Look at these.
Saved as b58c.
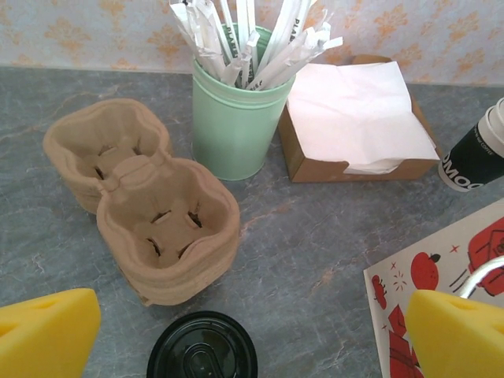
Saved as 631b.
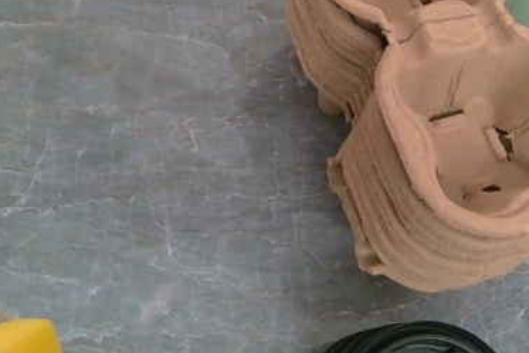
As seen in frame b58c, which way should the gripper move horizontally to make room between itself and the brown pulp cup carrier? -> Right
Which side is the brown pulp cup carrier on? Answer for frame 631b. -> Right
